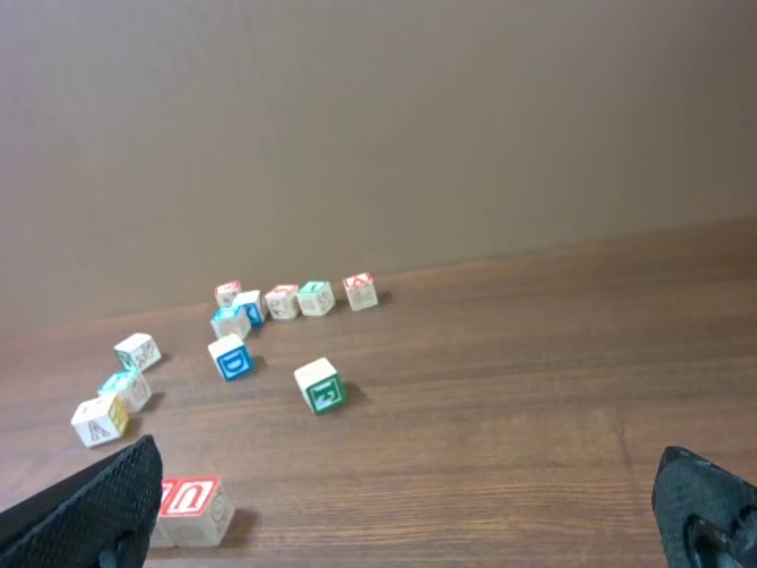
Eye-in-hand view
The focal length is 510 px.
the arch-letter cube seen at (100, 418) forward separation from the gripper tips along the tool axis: 27.5 cm
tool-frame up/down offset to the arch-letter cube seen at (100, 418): 21.7 cm down
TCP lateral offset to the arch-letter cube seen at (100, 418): 26.7 cm left
